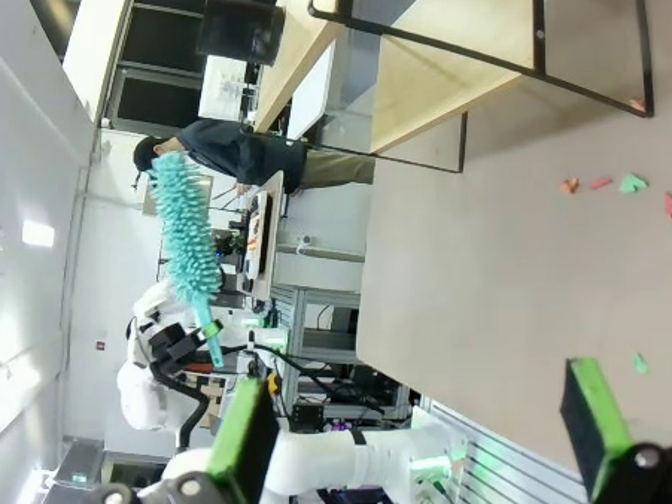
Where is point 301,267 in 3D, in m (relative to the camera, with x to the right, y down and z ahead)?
(-0.171, 0.078, 2.686)

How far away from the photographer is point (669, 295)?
42.5 cm

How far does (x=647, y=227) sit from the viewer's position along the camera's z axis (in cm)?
46.4

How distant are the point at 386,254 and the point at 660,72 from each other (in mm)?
799

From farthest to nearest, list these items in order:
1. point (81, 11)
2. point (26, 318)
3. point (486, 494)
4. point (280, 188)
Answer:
point (81, 11), point (26, 318), point (280, 188), point (486, 494)

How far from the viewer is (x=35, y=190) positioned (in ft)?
12.741

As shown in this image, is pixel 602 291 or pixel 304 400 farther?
pixel 304 400

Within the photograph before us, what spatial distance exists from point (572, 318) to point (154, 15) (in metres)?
6.194

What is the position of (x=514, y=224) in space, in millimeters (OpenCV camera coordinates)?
(245, -37, 713)

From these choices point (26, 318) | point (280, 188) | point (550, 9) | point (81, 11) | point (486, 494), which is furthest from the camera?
point (81, 11)

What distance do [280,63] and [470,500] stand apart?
83.9cm

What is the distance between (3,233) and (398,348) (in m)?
3.357

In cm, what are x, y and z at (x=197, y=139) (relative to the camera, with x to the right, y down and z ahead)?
(-63.4, -51.0, 238.1)

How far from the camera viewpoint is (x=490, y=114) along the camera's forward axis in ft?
2.675

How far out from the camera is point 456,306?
857mm

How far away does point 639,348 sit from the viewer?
1.483 feet

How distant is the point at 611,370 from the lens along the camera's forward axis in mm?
487

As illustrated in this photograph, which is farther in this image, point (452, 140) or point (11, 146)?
point (11, 146)

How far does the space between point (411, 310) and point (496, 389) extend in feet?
1.131

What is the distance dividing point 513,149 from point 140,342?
30.72 inches

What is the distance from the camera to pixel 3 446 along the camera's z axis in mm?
3330

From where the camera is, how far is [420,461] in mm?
953

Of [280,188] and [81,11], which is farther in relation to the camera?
[81,11]
